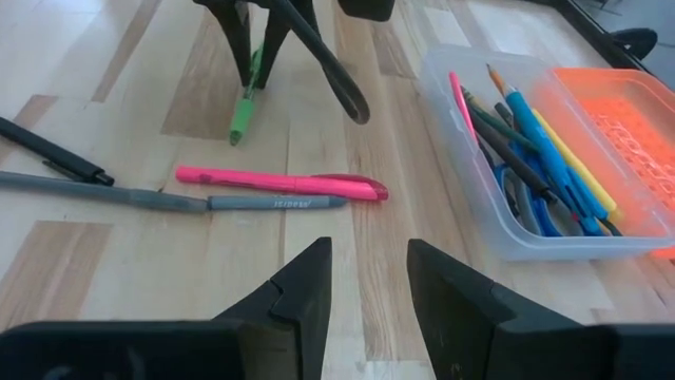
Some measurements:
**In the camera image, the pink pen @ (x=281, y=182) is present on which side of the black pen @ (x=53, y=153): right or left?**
right

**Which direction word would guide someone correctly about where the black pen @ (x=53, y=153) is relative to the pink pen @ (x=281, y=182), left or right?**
left

